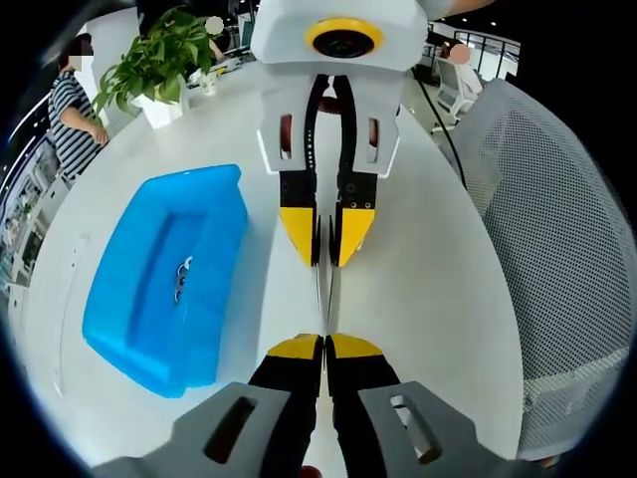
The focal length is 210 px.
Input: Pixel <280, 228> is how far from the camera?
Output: Roughly 17.8cm from the viewpoint.
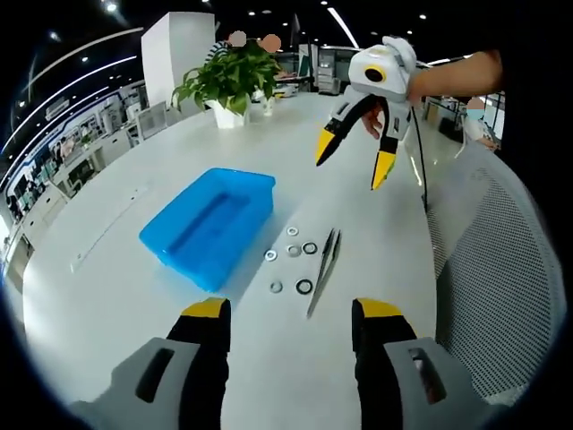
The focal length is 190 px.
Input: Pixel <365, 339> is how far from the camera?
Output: Roughly 6.5cm from the viewpoint.
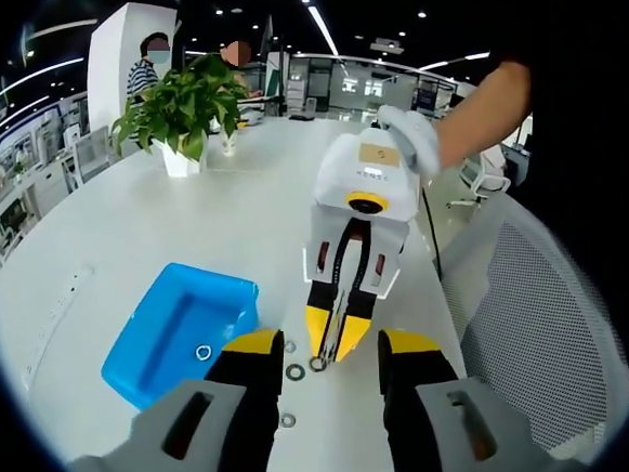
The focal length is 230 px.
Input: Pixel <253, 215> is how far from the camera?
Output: Roughly 42.1cm from the viewpoint.
